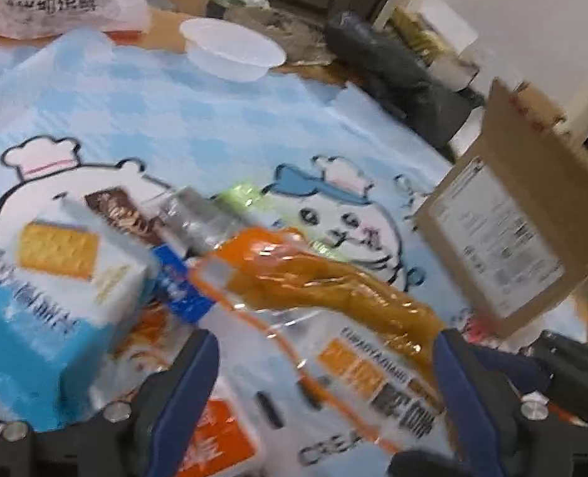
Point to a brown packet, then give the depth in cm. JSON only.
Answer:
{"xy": [126, 210], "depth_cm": 22.9}

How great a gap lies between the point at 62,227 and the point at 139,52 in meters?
0.330

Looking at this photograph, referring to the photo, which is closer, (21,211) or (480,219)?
(21,211)

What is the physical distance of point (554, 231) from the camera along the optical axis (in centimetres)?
25.0

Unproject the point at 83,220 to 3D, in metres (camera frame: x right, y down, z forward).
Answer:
(-0.106, -0.009, 0.173)

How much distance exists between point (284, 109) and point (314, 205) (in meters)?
0.164

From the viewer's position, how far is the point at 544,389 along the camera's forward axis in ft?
0.471

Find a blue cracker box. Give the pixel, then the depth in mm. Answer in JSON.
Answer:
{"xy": [59, 298], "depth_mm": 140}

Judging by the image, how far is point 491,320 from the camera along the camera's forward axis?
0.312m

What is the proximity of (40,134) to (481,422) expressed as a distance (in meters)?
0.329

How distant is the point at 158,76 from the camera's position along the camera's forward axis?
378 millimetres

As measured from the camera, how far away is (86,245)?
164 millimetres

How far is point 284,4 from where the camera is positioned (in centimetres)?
190.2

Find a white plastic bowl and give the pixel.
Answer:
(234,51)

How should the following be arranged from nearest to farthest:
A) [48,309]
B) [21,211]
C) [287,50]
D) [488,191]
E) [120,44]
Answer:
1. [48,309]
2. [21,211]
3. [488,191]
4. [120,44]
5. [287,50]

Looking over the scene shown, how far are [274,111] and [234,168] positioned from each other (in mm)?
138

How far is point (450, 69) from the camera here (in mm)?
518

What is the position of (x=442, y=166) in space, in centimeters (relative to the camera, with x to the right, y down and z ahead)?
(20.9, -10.3, 50.7)

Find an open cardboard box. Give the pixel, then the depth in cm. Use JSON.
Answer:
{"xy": [522, 210], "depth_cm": 27.5}

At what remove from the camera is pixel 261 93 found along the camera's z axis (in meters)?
0.447

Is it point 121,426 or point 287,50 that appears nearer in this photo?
point 121,426
